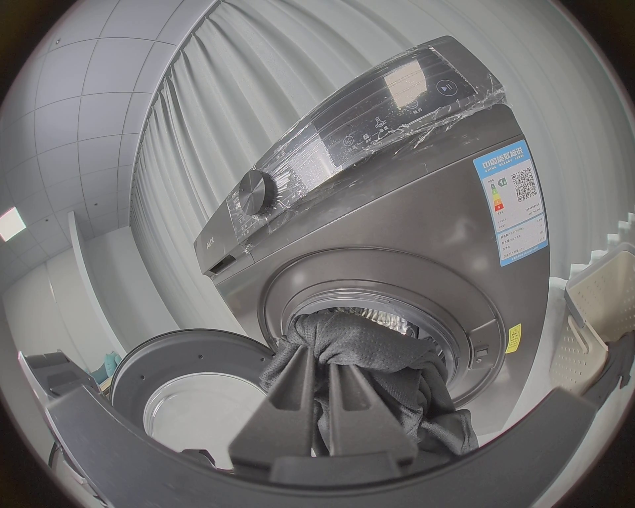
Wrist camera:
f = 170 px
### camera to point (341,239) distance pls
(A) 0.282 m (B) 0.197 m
(B) 0.197 m

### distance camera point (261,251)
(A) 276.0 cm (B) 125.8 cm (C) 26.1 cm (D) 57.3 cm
(C) 26.1 cm

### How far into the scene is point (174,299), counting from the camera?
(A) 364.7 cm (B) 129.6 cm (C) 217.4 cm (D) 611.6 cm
(C) 217.4 cm

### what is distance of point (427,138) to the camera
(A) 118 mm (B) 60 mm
(A) 118 mm

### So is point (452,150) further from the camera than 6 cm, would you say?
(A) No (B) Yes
(B) Yes

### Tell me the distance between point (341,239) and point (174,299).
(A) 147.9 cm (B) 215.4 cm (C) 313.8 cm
(C) 313.8 cm

